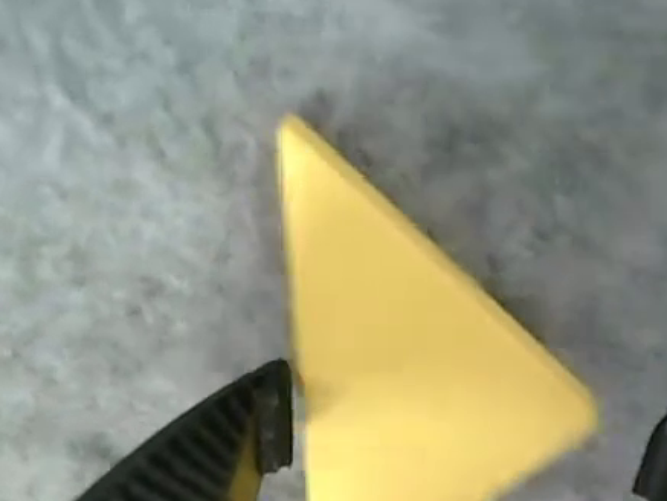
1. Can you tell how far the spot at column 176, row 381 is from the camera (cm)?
~12.8 cm
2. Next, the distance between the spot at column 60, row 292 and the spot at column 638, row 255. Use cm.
~10.0 cm
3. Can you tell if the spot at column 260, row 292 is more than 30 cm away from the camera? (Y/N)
N
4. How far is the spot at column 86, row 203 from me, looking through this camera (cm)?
~11.6 cm
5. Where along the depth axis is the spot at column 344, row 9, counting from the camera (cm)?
~10.4 cm
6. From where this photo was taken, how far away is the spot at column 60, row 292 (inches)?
~4.8 in
